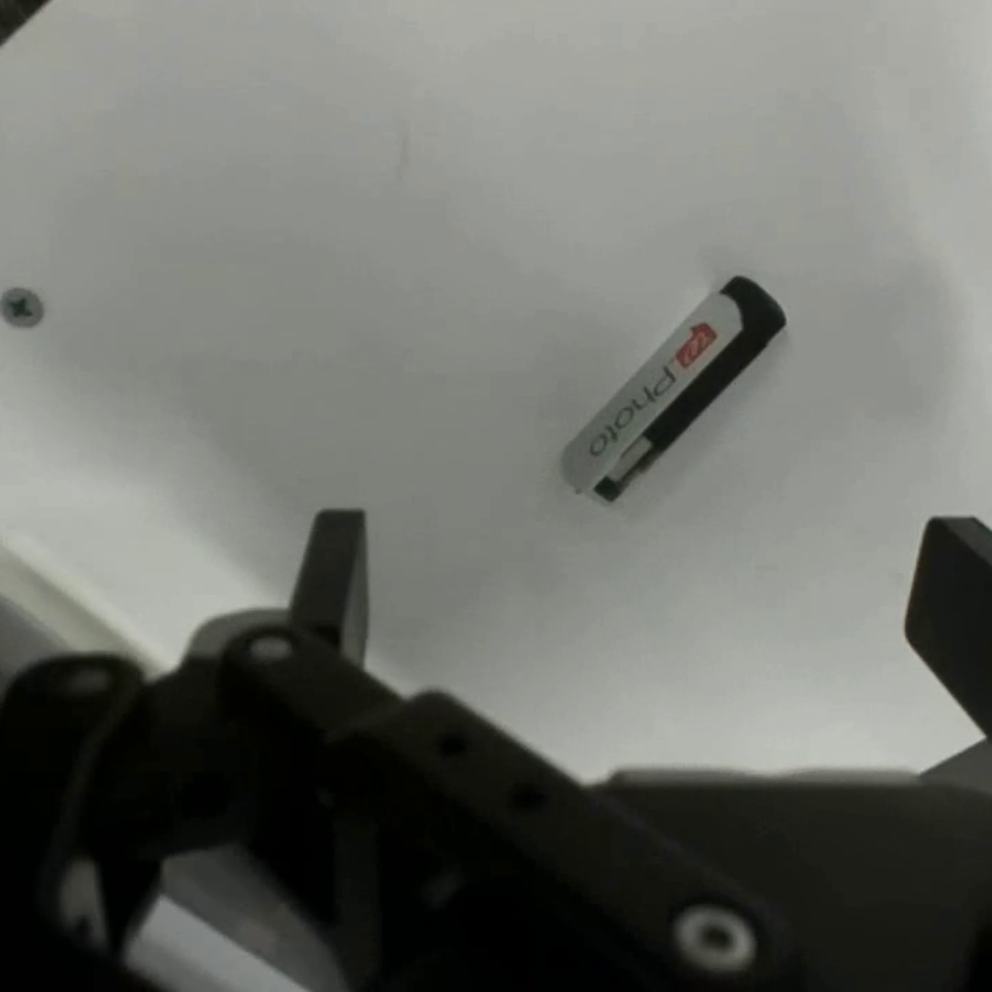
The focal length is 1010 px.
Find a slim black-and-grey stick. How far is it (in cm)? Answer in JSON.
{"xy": [674, 391], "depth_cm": 21.2}
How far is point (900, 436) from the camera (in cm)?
23.7
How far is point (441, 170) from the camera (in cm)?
19.1
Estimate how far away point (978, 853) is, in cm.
8.5
